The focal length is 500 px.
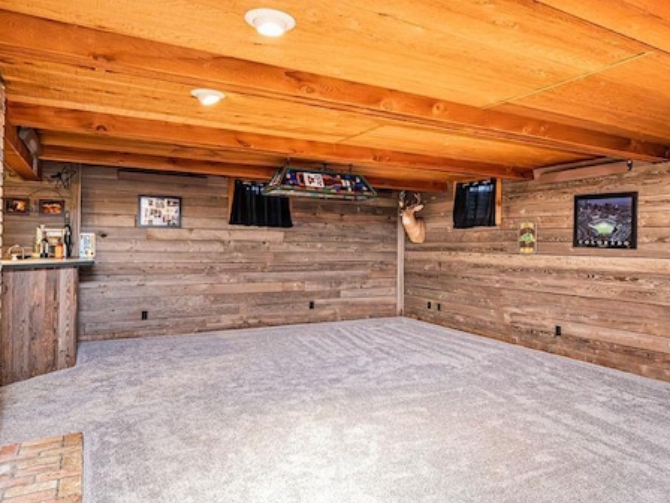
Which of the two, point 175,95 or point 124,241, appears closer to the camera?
point 175,95

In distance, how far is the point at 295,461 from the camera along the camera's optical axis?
9.67 ft

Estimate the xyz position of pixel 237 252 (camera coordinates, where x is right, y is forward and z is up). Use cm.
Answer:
(-147, 778, -2)

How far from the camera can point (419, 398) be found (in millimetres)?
4098

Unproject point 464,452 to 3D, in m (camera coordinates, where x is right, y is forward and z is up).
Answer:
(0.81, 3.00, -1.25)

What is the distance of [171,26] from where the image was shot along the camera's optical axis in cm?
248

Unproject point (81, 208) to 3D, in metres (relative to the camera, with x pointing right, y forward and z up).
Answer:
(-3.29, 6.88, 0.55)

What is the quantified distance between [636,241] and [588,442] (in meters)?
2.74

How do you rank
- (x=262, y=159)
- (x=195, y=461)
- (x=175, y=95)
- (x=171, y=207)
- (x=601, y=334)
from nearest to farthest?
(x=195, y=461)
(x=175, y=95)
(x=601, y=334)
(x=262, y=159)
(x=171, y=207)

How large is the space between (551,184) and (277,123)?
3.58 meters

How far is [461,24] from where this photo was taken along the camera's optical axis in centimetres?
230

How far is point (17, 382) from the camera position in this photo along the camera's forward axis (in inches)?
186

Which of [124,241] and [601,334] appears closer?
[601,334]

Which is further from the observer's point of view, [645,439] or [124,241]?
[124,241]

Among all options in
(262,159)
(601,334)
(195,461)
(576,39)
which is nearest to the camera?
(576,39)

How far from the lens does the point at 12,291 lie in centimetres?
477

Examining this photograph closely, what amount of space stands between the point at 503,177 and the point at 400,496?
4695mm

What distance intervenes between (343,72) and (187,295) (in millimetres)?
5226

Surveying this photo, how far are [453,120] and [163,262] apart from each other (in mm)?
5084

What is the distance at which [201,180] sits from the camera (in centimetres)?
754

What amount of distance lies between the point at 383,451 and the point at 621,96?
280 cm

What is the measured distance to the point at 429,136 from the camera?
4.72 meters
